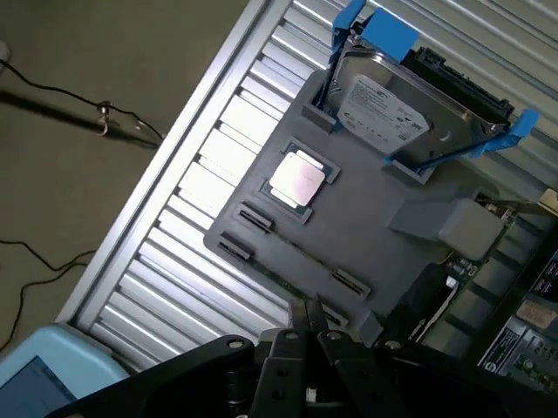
Q1. How far away does the processor sit from the point where this was shot in inches? Return JSON.
A1. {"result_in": 12.7}

Q2. Give me the range from the camera to the surface at x=183, y=330. Measure in inches. Return JSON.
A2. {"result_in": 14.1}

Q3. Depth order question: does the surface at x=93, y=55 come after the worktop at x=201, y=174 going away from the camera? Return JSON.
A3. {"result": true}

Q4. Locate the drive with one point. Return JSON.
A4. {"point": [392, 104]}

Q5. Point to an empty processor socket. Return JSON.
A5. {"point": null}

Q6. Locate a grey holder with one point. Return JSON.
A6. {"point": [366, 222]}

Q7. Let me know the depth of the surface at x=356, y=178. Measure in inches. Return JSON.
A7. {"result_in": 13.1}

